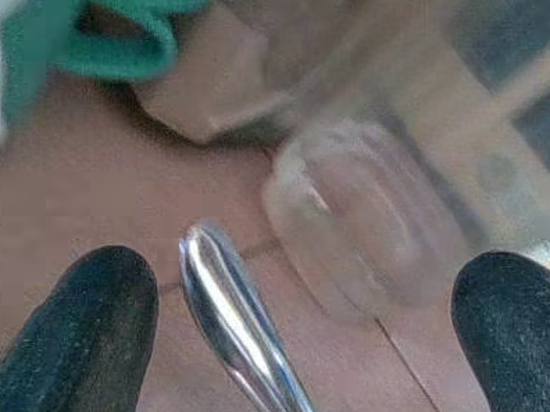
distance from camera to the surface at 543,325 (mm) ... 74
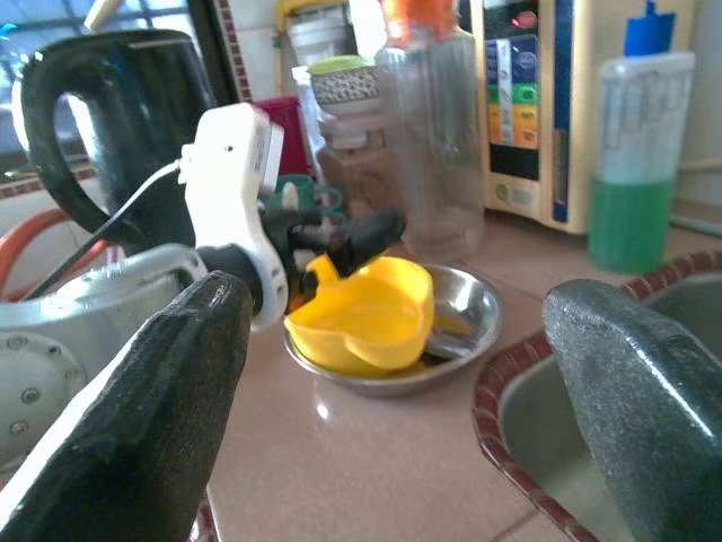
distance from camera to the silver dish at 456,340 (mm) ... 320
